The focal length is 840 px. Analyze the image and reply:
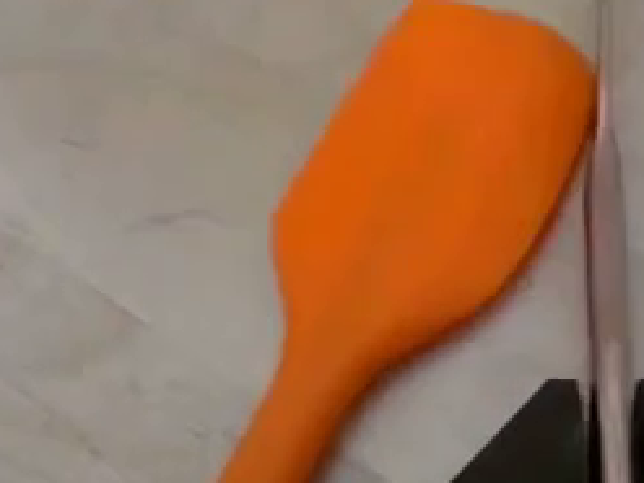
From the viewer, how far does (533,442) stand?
8.1 centimetres

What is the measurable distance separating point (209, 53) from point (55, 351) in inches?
2.41

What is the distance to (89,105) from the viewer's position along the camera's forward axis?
16.5cm

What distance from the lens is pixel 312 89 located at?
0.518 feet

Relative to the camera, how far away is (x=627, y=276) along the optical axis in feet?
0.40

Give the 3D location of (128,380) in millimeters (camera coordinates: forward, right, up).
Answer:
(136, -28, -21)

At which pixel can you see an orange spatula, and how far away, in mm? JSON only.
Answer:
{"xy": [416, 211], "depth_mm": 133}

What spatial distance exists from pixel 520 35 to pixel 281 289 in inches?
2.37

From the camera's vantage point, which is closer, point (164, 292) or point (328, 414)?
point (328, 414)

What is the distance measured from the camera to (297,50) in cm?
16.3

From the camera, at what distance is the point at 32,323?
0.14m

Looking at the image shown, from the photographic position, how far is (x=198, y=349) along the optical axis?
0.14m

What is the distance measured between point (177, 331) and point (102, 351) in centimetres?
1.2

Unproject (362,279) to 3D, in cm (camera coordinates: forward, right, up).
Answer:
(12.8, 0.6, -0.6)

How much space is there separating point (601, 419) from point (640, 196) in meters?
0.04

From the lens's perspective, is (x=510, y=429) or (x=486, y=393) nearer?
(x=510, y=429)

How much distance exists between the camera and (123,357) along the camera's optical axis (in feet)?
0.45

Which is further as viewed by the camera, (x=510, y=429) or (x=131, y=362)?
(x=131, y=362)
